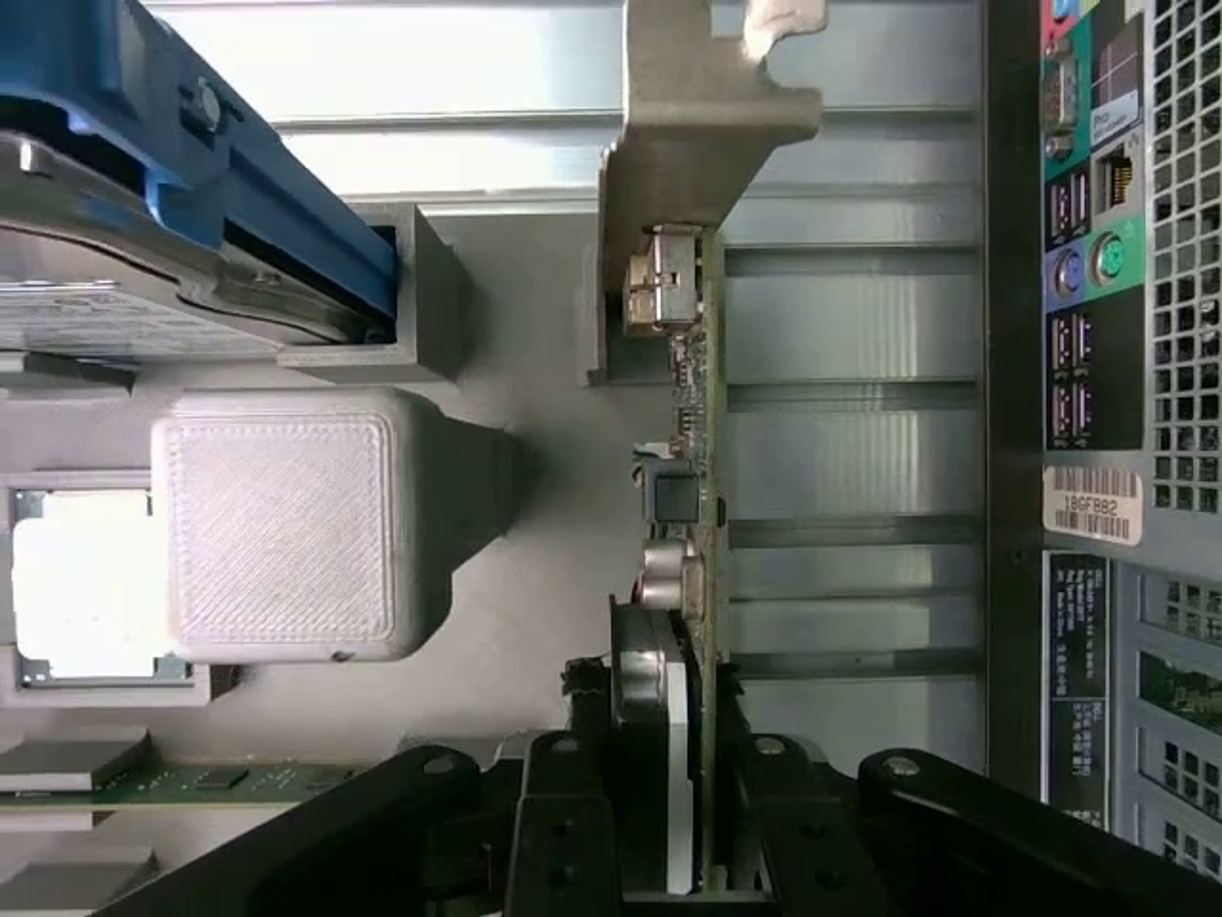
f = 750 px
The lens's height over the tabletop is two hundred nineteen millimetres.
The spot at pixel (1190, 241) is sixty-nine millimetres above the tabletop.
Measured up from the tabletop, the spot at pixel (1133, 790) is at twenty-three millimetres.
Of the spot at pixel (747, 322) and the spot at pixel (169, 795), the spot at pixel (747, 322) is lower.
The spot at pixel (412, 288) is forty-two millimetres above the tabletop.
